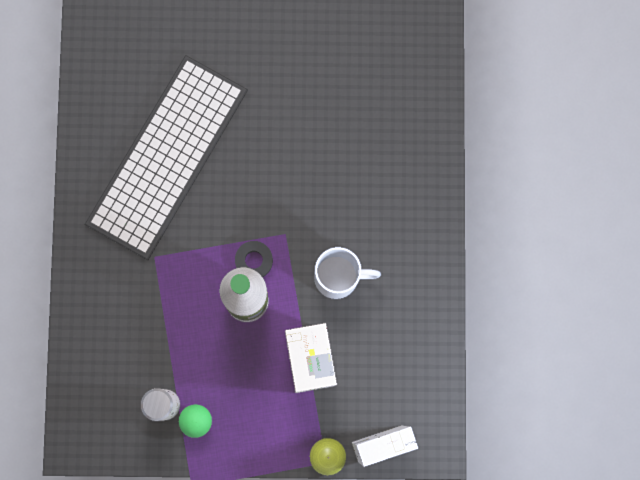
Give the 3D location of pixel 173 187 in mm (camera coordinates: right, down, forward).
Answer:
(-262, -94, 2162)

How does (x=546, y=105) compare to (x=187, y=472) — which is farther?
(x=546, y=105)

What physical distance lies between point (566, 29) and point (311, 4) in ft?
3.328

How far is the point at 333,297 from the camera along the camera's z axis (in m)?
2.137

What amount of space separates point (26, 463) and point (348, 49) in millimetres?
1306

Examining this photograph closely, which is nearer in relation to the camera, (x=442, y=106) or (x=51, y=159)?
(x=442, y=106)

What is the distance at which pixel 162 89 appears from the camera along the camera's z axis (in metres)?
2.204

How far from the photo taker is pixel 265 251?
7.044 feet

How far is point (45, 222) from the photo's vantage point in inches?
115.15

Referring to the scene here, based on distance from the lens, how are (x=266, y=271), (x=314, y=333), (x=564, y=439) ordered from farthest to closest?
(x=564, y=439), (x=266, y=271), (x=314, y=333)

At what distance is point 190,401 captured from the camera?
2.127 meters

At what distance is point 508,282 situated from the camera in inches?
115.40

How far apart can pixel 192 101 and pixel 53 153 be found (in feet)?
2.861

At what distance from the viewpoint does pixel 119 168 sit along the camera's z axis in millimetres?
2168

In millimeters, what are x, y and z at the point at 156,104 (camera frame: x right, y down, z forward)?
(-295, -245, 2186)

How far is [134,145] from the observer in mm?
2174

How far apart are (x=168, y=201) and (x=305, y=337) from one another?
1.235ft
